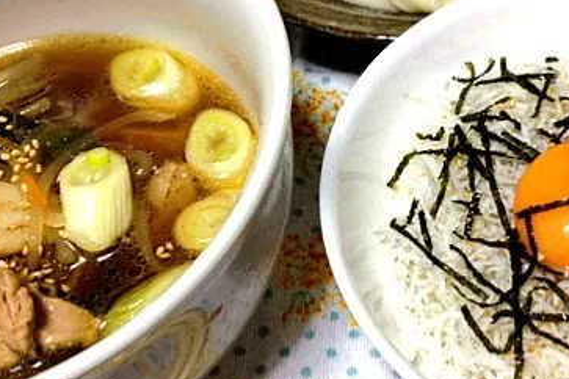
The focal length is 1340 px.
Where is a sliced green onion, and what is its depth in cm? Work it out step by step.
Pixel: (96, 199)
Endpoints: (94, 251), (97, 147)
Size in pixels = √((97 - 94)² + (251 - 147)²) = 104 px
Actual size ≈ 2.5 cm
Distance from the camera = focal length · actual size / size in pixels = 1340 · 2.5 / 104 = 32.2 cm
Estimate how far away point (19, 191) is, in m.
0.33
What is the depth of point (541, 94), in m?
0.39
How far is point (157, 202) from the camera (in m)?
0.33
